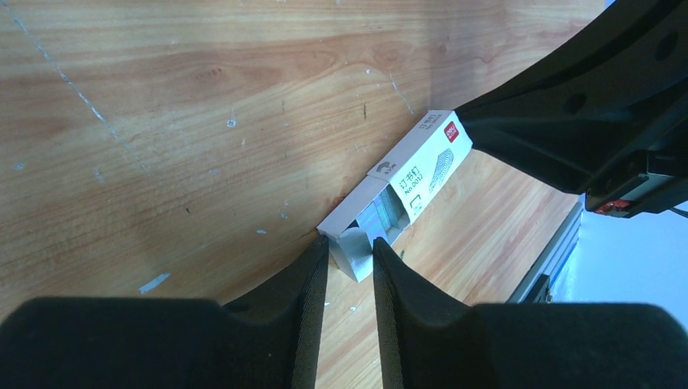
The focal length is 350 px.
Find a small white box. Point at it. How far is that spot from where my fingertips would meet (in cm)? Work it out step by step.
Where the fingertips would meet: pixel (348, 241), depth ≈ 14.9 cm
Small white box: pixel (380, 208), depth ≈ 15.6 cm
Ahead = object depth - fingertip depth = 15.6 - 14.9 = 0.7 cm
Right of the fingertips ≈ 1.4 cm
Down from the fingertips ≈ -1.4 cm
Straight-line distance = √(ahead² + right² + down²) = √(0.7² + 1.4² + (-1.4)²) = 2.1 cm
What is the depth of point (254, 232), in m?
0.127
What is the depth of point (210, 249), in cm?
11.6
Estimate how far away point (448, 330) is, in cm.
4.4
